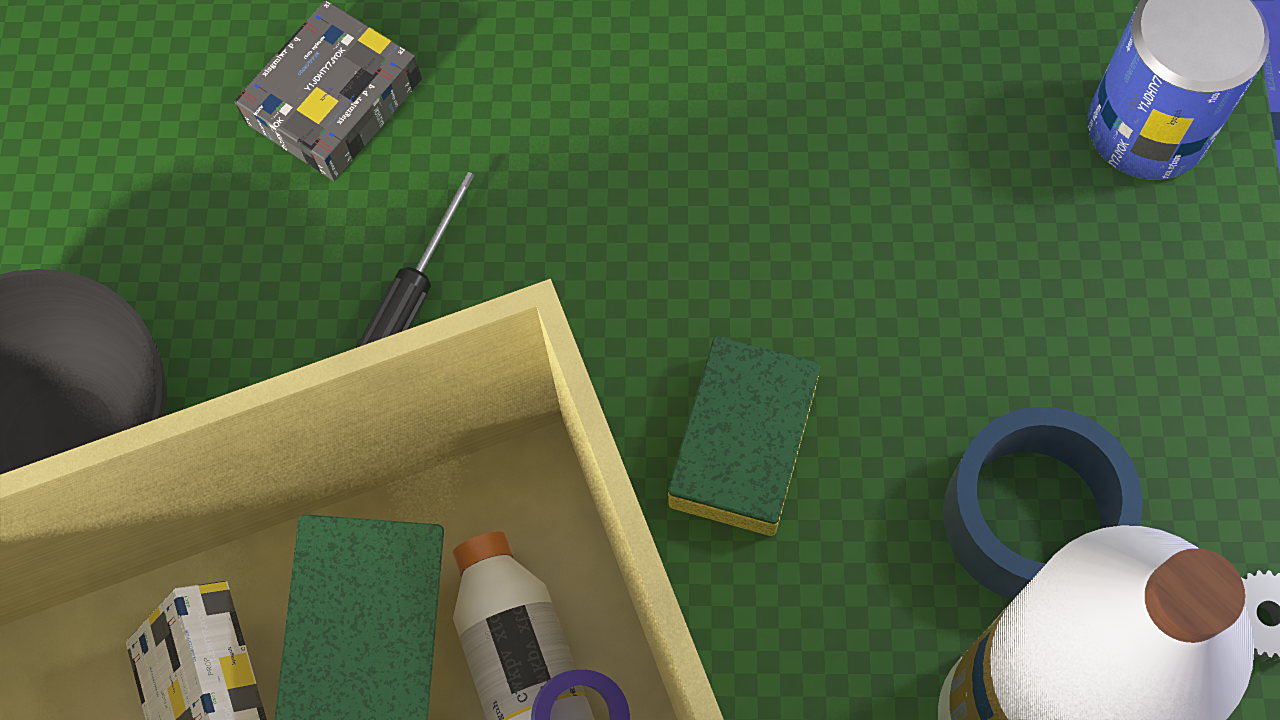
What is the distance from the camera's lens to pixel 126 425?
89.6 centimetres

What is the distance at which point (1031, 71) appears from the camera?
0.968 m

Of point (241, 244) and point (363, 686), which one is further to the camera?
point (241, 244)

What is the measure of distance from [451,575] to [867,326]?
0.914ft

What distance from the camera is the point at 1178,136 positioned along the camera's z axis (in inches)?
34.83

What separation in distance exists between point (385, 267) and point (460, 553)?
19.8cm

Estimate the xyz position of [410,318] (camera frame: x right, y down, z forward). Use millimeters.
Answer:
(-133, -24, 904)

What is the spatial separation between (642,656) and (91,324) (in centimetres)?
36.7

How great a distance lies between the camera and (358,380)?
0.738m

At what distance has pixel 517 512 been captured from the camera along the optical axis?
87.4 centimetres

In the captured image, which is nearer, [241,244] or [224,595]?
[224,595]

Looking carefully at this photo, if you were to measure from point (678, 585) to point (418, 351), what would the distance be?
21.9 cm

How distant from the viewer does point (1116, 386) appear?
35.16 inches

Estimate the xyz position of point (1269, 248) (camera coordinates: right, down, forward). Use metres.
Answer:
(0.371, -0.066, 0.921)

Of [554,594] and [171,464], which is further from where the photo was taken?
[554,594]

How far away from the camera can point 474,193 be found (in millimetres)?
949

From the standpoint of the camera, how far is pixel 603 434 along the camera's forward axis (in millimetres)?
713
